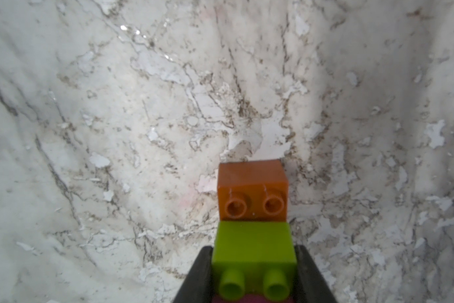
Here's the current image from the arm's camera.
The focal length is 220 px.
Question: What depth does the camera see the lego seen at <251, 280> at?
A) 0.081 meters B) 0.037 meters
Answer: A)

